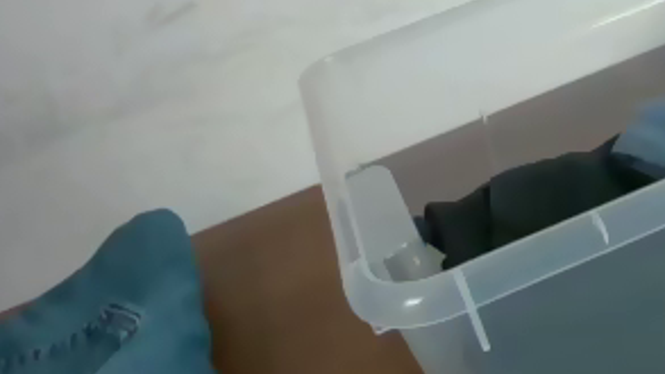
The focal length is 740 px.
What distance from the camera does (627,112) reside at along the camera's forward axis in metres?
0.460

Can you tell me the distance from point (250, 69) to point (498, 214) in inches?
11.52

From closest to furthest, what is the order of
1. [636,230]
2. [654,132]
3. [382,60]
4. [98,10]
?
[636,230]
[654,132]
[382,60]
[98,10]

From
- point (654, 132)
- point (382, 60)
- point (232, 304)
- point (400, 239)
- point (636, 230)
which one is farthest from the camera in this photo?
point (232, 304)

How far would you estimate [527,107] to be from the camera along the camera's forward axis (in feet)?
1.483

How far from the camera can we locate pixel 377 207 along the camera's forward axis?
290 mm

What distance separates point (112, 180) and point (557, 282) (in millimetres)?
489

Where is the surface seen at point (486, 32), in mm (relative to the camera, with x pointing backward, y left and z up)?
(-429, -92, 91)

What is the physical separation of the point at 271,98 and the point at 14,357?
0.256 metres

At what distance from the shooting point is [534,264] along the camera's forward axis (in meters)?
0.193

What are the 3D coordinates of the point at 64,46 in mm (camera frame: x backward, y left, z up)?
(-587, 189, 102)

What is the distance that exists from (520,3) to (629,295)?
259 millimetres

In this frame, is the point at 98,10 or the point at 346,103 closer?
the point at 346,103

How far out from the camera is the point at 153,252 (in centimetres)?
51.3

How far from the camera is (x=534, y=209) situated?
375 millimetres

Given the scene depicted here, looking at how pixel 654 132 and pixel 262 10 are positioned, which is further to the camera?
pixel 262 10

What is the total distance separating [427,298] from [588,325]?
5.4 cm

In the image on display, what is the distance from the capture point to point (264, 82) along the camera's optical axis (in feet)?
2.003

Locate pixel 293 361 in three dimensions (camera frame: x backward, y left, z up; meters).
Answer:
(-0.438, 0.020, -0.101)

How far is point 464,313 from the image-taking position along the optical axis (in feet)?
0.654

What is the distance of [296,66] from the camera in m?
0.608

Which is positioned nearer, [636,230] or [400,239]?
[636,230]

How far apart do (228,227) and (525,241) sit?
0.464 metres
